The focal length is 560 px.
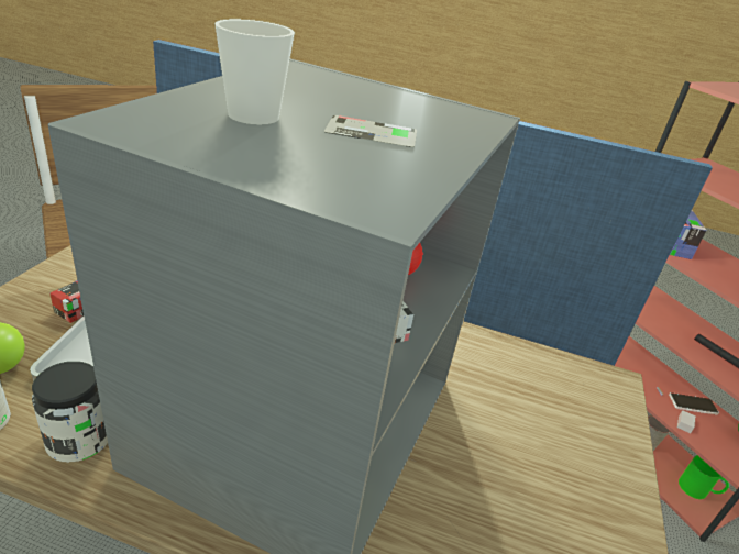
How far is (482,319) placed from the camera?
123.6cm

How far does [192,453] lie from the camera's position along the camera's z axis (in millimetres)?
590

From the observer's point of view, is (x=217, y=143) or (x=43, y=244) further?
(x=43, y=244)

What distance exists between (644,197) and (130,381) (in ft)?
2.928

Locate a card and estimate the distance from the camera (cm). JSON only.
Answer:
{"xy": [372, 131], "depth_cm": 54.0}

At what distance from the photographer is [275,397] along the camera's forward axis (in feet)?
1.609

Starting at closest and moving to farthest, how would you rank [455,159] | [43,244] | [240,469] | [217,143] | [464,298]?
[217,143] → [455,159] → [240,469] → [464,298] → [43,244]

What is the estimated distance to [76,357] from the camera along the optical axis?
32.56 inches

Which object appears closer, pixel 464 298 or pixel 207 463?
pixel 207 463

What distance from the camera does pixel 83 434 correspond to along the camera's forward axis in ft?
2.179

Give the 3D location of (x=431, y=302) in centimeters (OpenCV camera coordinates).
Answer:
(7.7, 3.2, 68.4)

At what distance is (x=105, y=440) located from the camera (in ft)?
2.297

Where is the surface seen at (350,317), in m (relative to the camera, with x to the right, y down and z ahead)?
(-0.014, 0.030, 0.411)

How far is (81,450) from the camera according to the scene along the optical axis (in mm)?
675

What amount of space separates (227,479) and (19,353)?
1.313ft

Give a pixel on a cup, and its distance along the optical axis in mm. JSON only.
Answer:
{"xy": [254, 68], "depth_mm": 481}

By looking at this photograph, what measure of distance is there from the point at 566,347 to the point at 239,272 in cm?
94.7

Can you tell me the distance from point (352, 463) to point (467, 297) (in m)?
0.363

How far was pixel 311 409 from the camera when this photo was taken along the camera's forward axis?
1.567 ft

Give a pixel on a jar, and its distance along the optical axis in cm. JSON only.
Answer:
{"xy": [69, 411], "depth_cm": 64.0}
